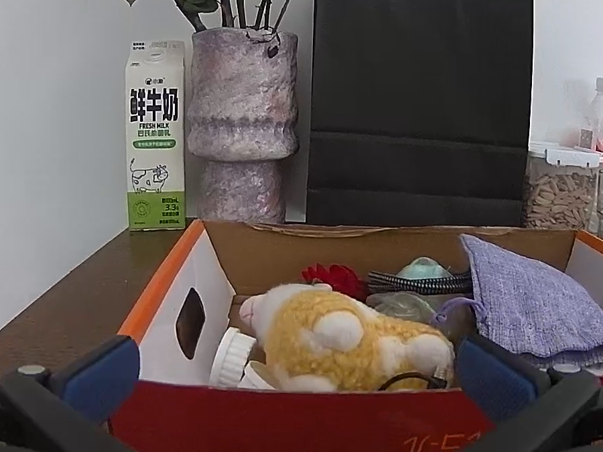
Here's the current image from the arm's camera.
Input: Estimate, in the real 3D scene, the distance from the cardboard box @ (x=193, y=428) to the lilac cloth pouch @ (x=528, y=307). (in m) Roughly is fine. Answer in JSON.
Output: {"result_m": 0.20}
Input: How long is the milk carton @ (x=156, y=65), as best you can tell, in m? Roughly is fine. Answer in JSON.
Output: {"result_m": 0.24}
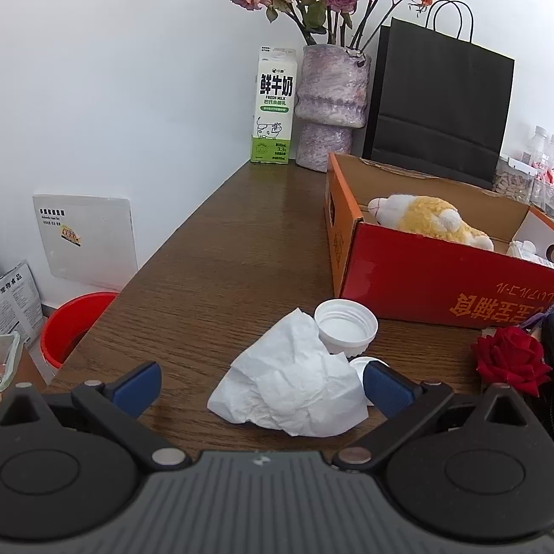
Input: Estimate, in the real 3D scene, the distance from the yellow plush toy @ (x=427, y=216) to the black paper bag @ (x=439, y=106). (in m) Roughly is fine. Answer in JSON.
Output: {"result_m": 0.38}
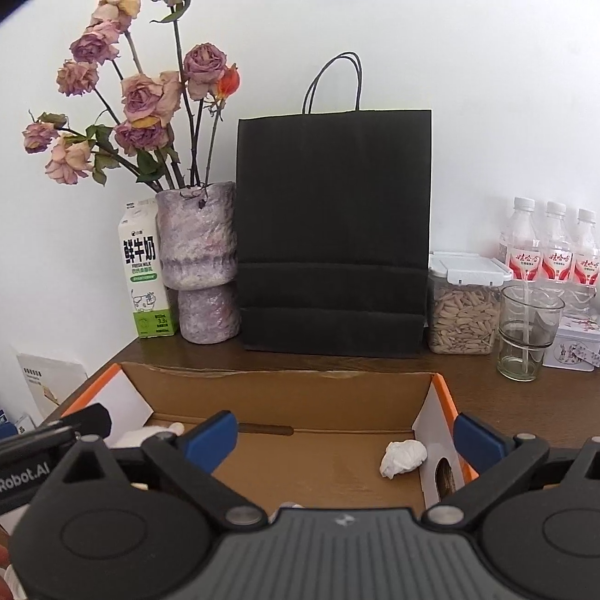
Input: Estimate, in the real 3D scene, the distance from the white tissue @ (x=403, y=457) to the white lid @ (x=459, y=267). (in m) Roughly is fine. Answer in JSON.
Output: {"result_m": 0.27}
